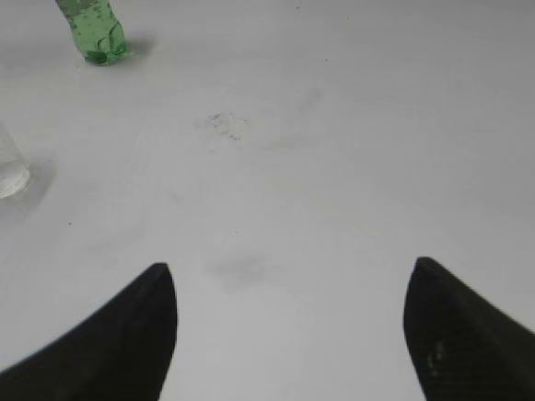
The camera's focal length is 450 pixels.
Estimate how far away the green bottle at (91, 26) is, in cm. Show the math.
True size ≈ 5.5 cm
Opposite edges: (73, 35), (115, 16)
Size in pixels = √((115 − 73)² + (35 − 16)²) = 46 px
Distance from the camera = focal length × true size ÷ size in pixels = 450 × 5.5 ÷ 46 = 53.8 cm
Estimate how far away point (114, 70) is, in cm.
56.3
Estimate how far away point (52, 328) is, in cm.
35.4
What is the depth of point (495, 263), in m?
0.363
